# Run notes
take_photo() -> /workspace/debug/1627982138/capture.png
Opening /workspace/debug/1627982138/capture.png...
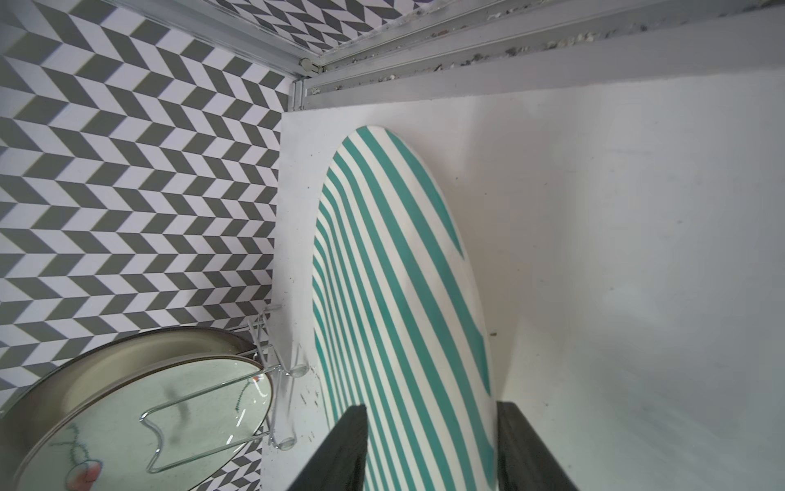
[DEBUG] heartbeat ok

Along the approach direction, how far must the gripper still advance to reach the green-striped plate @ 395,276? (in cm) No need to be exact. about 8 centimeters
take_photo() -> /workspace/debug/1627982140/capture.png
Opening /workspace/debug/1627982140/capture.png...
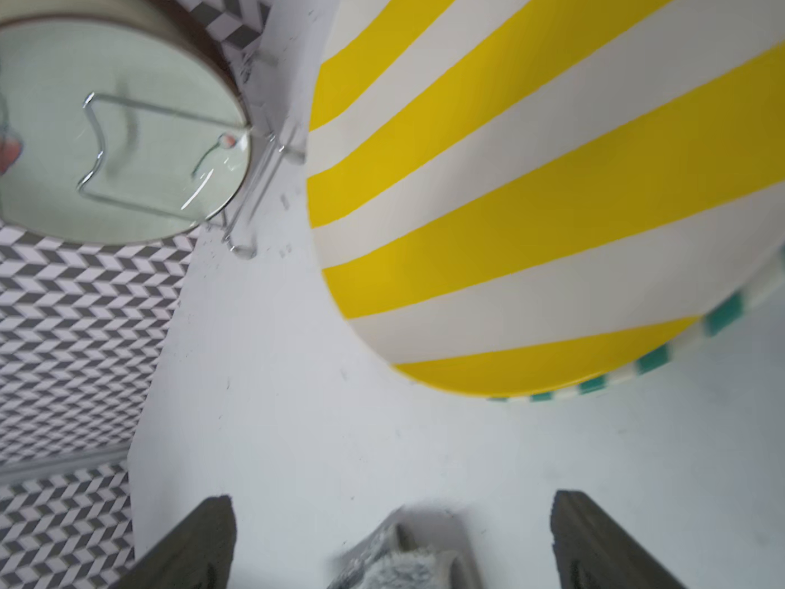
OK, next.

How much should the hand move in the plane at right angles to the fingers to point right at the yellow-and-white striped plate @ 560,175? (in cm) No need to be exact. 7 centimeters to the right; 6 centimeters up
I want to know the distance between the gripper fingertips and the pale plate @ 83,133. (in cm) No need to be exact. about 25 centimeters
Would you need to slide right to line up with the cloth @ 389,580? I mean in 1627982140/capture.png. yes
